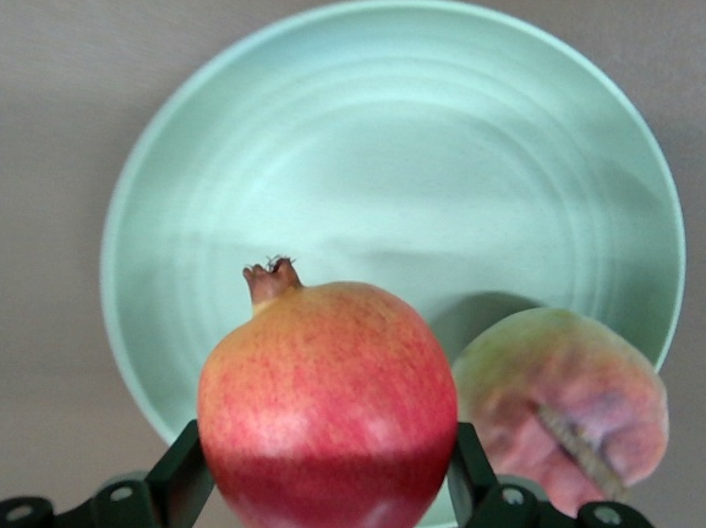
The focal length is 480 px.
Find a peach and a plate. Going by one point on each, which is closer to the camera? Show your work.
Peach: pixel (563, 400), depth ≈ 16.2 cm
Plate: pixel (427, 149), depth ≈ 19.0 cm
Depths: 16.2 < 19.0
Closer: peach
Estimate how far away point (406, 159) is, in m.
0.191
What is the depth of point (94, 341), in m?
0.218
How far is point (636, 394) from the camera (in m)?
0.162
